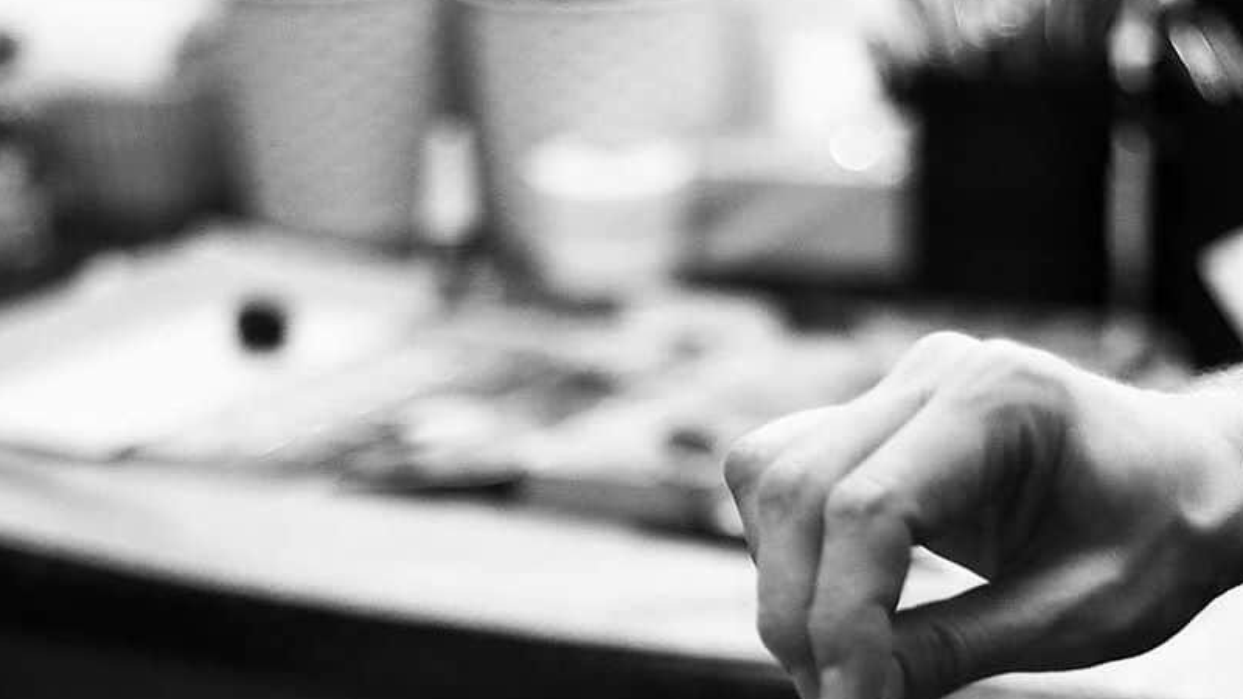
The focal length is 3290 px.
Query: Checking: how far is the woven basket at x=591, y=72 from my camera right now?
Result: I'd say 1.39 m.
